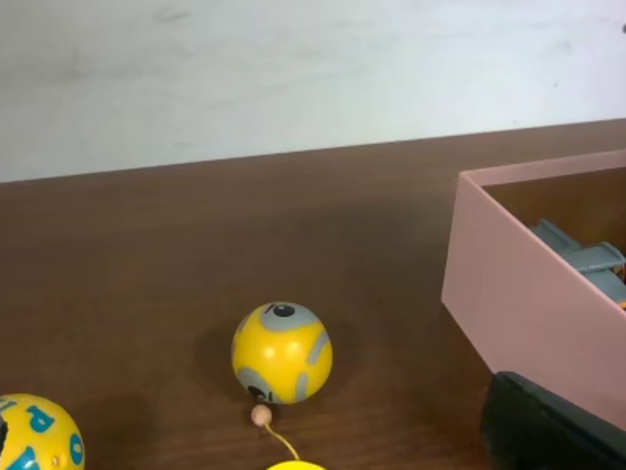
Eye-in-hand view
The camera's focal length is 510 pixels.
> How far off is the surface at [234, 361] from whoever took this picture, in m? A rough figure will do. Just the number.
0.28
> how far away is the surface at [234, 361] from the surface at [69, 305]
Report lengths in m. A rough figure will do. Just the number.
0.18
> Between the surface at [74, 327] and the surface at [495, 64], which is nearer the lens?
surface at [74, 327]
> Give the depth of the surface at [523, 392] relative to the camera. Report lengths in m. A rough figure will do. Just the number.
0.09
> Give the depth of the surface at [69, 305] relative to the camera. Report lengths in m. A rough figure will do. Just the number.
0.38
> In this picture, how far from the camera is the surface at [205, 397], in m? A rough figure will do. Just the number.
0.31
> what is distance of the surface at [21, 380] to the camera
Report lengths in m. A rough figure will do. Just the number.
0.31
